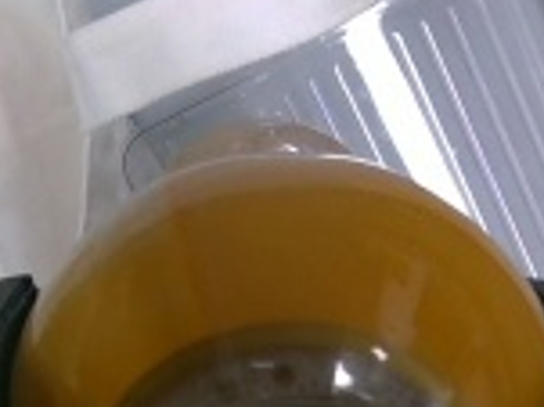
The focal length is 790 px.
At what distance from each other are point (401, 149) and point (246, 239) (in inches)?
8.65

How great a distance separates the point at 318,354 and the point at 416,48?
0.230 m

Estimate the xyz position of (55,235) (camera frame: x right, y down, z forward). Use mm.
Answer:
(-62, 9, 221)

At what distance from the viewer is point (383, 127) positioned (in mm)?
288

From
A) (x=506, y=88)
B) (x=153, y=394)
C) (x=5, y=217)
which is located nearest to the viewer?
(x=153, y=394)

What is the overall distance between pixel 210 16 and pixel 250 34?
0.034 feet

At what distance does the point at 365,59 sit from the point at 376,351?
8.76 inches

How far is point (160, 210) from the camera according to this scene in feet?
0.259

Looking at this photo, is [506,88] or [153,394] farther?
[506,88]

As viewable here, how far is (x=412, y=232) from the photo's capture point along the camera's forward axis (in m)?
0.079

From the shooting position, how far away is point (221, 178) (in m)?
0.081

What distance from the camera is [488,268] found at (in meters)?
0.082

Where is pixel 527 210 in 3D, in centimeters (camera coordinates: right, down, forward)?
(9.3, 0.3, 29.7)

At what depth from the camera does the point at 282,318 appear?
0.237 ft

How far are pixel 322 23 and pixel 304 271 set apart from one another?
0.134 meters

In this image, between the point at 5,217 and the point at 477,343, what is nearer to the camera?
the point at 477,343

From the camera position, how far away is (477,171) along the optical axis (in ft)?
0.962

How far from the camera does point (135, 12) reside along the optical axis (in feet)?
0.628

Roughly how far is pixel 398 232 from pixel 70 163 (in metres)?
0.168

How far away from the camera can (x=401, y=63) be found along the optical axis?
0.938ft

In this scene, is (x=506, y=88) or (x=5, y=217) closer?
(x=5, y=217)

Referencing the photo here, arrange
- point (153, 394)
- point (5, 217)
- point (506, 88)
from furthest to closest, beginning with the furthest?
point (506, 88)
point (5, 217)
point (153, 394)

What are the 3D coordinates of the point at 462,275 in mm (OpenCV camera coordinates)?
(19, 7, 80)
